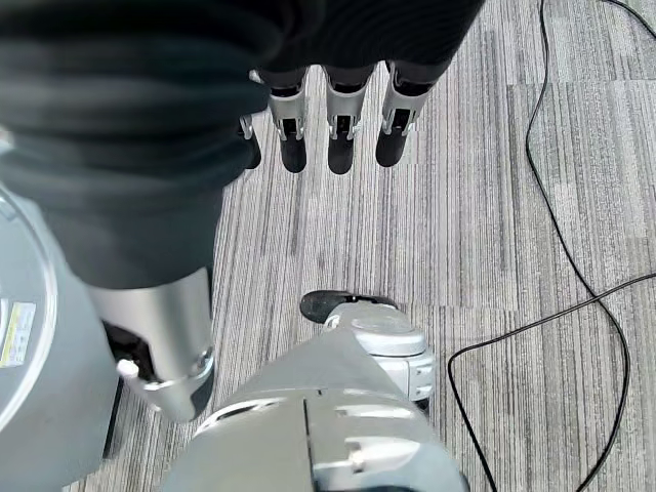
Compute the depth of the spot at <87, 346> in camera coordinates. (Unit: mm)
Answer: 538
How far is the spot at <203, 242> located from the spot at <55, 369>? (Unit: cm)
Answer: 56.8
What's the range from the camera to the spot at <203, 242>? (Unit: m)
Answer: 0.069
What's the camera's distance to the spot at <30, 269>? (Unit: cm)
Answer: 45.3
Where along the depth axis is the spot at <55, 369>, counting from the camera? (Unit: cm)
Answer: 48.0
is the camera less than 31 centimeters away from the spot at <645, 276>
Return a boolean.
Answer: False
